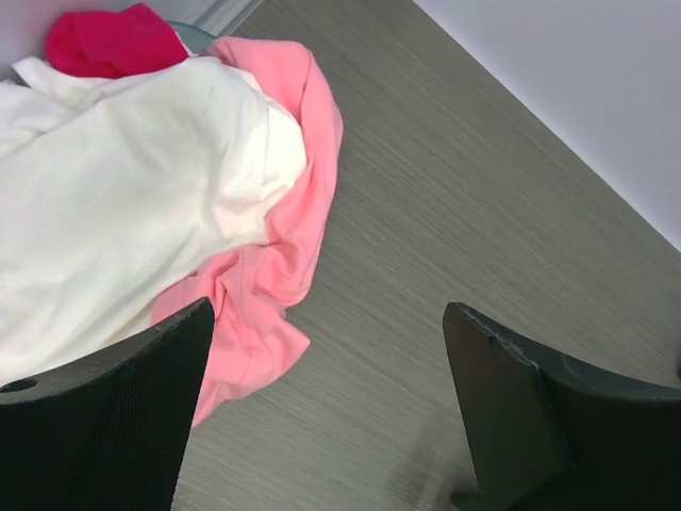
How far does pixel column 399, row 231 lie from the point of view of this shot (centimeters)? 52.5 centimeters
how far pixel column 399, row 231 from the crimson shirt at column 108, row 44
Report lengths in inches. 13.9 inches
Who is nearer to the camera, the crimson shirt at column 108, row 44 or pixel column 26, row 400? pixel column 26, row 400
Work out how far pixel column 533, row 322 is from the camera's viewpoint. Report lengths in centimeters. 57.9 centimeters
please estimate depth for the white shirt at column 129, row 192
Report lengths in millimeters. 330 millimeters
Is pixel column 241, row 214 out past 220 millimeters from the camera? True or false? true
